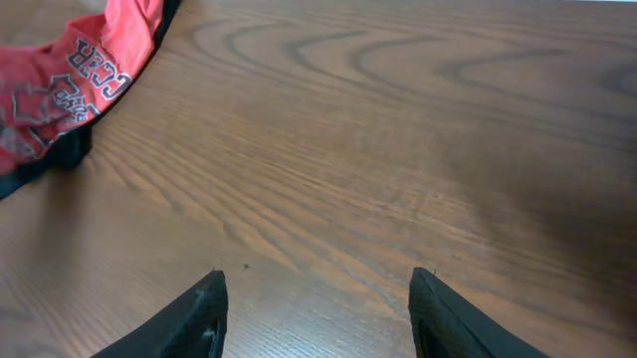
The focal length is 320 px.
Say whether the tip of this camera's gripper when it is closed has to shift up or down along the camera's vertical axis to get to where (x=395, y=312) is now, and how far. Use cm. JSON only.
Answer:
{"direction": "down", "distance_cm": 7.5}

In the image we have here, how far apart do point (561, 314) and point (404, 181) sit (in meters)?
0.152

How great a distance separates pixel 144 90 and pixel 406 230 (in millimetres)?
430

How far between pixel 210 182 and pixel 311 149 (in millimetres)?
125

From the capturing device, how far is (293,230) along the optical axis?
0.319 metres

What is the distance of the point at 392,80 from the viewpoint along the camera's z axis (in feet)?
1.155

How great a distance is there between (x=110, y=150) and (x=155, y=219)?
0.504 feet

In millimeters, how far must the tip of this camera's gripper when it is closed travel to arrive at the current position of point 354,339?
198

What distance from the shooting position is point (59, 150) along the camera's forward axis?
46.5 centimetres

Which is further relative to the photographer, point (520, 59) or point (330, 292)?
point (520, 59)

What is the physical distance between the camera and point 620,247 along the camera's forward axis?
9.14 inches

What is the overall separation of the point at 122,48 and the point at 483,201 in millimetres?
551

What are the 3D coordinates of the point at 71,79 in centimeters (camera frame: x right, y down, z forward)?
(-36.6, -14.8, 47.9)

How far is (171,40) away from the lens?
515mm

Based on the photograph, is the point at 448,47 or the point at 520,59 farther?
the point at 448,47

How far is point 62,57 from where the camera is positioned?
469mm

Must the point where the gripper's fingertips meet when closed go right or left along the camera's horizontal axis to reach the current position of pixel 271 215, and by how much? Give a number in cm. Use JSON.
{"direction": "left", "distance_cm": 4.5}

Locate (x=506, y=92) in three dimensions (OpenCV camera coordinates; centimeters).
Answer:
(18.1, -8.1, 30.5)

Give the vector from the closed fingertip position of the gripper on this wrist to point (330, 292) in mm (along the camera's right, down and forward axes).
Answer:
(14, 67, 189)

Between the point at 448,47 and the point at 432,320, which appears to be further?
the point at 448,47

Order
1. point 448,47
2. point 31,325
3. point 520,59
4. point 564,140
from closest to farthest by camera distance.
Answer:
point 564,140 < point 520,59 < point 448,47 < point 31,325

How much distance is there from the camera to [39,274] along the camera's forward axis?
0.403 metres

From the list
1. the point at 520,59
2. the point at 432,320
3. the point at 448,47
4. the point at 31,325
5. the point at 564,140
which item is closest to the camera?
the point at 432,320

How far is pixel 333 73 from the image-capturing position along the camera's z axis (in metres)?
0.382

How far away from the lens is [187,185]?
38.5 centimetres

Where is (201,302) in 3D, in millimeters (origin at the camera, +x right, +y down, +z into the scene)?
(-26, 29, 74)

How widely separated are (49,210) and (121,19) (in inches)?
12.35
